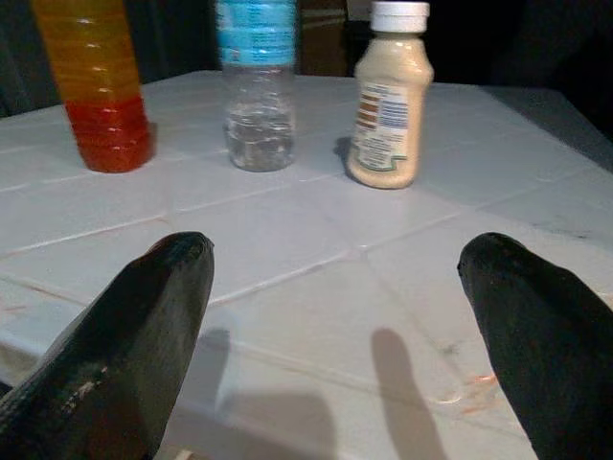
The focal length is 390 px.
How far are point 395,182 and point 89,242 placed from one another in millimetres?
236

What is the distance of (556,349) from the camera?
0.218 feet

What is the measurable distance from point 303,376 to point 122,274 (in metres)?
0.119

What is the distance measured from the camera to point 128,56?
0.329 m

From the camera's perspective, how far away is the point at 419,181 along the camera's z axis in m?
0.348

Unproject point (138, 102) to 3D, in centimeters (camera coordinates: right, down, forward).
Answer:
(-15.2, -11.2, 35.0)

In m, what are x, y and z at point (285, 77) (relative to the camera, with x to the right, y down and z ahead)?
(-0.018, -0.124, 0.324)

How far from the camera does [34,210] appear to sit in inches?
11.85

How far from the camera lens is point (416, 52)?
27.5 cm

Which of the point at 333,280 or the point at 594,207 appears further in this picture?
the point at 594,207

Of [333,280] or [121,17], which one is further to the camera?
[121,17]

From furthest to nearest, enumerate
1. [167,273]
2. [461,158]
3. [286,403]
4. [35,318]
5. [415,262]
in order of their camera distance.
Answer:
[461,158] → [415,262] → [35,318] → [286,403] → [167,273]

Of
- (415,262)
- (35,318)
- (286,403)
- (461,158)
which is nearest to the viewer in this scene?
(286,403)

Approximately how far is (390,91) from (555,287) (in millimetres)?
245

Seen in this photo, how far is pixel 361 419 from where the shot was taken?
0.155 meters

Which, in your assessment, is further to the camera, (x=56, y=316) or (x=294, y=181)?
(x=294, y=181)

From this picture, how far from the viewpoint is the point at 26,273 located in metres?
0.232

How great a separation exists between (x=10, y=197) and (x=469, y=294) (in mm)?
366

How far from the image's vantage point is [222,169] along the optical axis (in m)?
0.377

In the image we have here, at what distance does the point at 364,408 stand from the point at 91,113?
318mm

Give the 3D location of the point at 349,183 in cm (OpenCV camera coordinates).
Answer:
(3.8, -3.8, 34.8)

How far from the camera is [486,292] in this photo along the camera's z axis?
0.090 metres

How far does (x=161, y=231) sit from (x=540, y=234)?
0.884 feet
